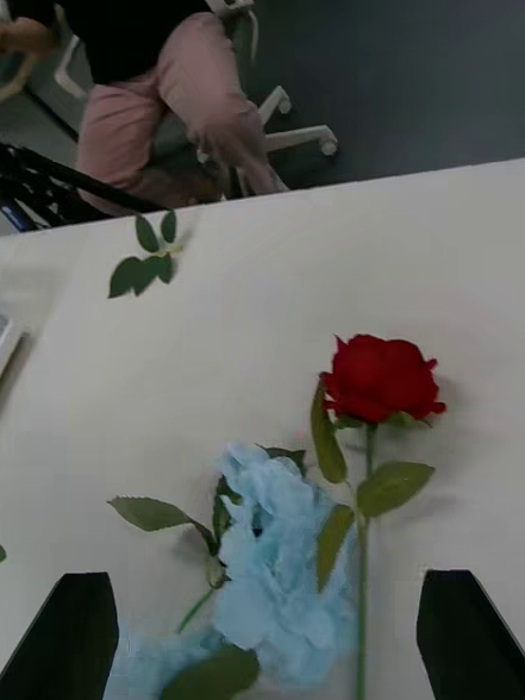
range to the surface at (x=148, y=462)	488 millimetres
the surface at (x=148, y=462) to the surface at (x=383, y=144) straight line	1419 millimetres
closer to camera (the surface at (x=495, y=374) vs the surface at (x=319, y=64))	the surface at (x=495, y=374)
camera depth of the surface at (x=445, y=416)	350 millimetres
camera range to the surface at (x=468, y=14)	1588 millimetres
the surface at (x=383, y=144) depth value	1543 millimetres
